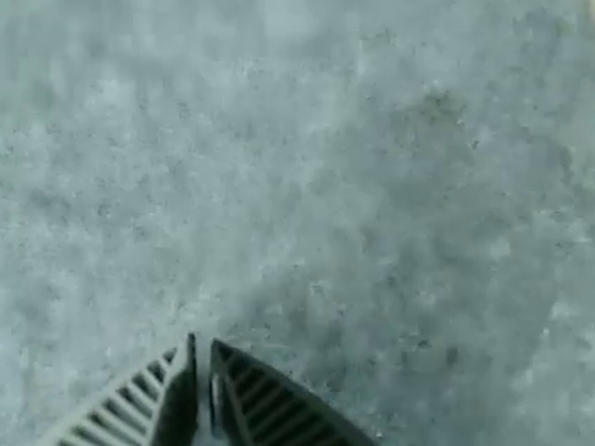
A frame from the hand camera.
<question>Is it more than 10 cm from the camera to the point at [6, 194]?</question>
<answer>Yes</answer>
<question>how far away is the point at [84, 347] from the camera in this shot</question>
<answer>Its depth is about 14.5 cm.</answer>
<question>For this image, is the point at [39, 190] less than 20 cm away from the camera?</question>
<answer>Yes</answer>
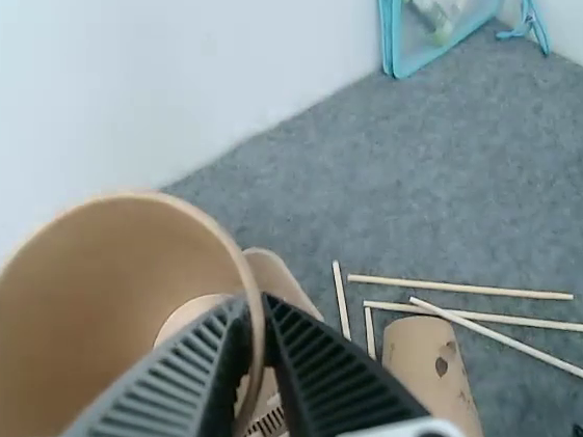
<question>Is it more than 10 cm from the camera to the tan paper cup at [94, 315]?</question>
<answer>Yes</answer>
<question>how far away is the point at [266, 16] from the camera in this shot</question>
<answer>Its depth is about 44.3 cm.</answer>
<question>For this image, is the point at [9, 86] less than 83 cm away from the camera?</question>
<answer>Yes</answer>
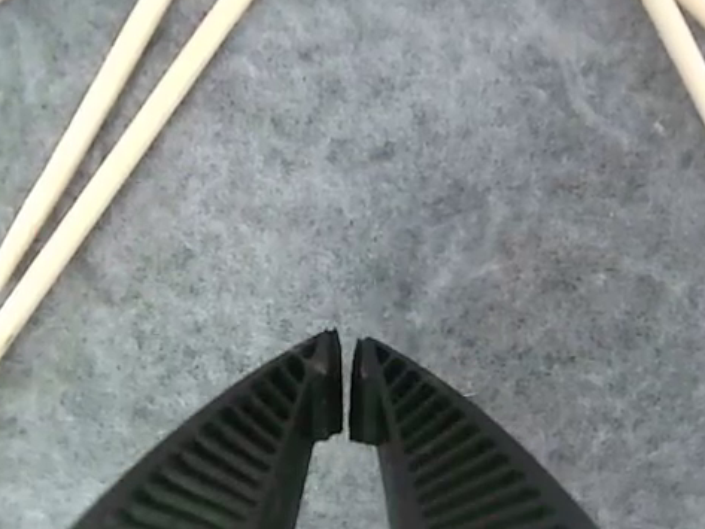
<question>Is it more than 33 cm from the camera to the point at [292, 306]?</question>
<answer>No</answer>
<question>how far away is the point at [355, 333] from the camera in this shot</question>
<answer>Its depth is about 15.6 cm.</answer>
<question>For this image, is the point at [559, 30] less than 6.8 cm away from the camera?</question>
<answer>No</answer>
